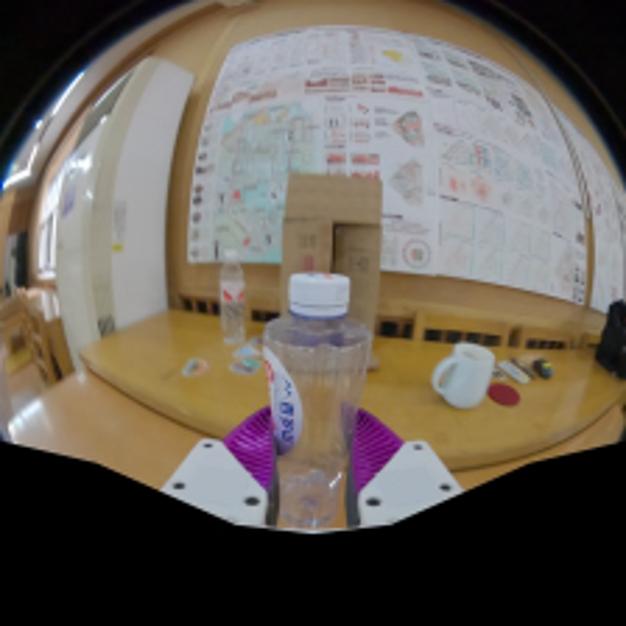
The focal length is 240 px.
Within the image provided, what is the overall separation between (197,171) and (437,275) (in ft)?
2.994

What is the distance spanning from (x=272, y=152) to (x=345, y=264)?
473mm

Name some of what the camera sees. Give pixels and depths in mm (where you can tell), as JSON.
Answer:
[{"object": "white mug", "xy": [462, 375], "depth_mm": 337}, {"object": "clear plastic water bottle", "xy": [317, 392]}, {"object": "wooden table", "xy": [169, 378], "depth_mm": 402}, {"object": "cardboard box", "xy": [333, 224], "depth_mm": 530}]

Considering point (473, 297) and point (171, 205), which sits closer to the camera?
point (473, 297)

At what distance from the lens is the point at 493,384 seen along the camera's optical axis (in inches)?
16.19

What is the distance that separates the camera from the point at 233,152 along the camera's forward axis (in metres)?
0.692

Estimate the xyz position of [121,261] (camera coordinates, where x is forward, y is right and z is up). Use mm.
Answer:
(584, -612, 162)

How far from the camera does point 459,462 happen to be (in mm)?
255

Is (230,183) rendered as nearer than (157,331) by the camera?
No

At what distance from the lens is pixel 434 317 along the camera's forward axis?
675 millimetres

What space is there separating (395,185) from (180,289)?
0.858 metres

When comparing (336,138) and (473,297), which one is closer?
(336,138)

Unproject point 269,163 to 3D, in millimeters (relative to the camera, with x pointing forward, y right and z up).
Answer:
(680, -142, 482)

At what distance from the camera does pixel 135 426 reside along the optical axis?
12.06 inches

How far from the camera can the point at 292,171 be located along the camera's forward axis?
2.209 feet

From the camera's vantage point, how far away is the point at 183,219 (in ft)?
2.601

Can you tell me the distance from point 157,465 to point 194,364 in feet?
0.819

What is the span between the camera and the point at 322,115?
0.598 m
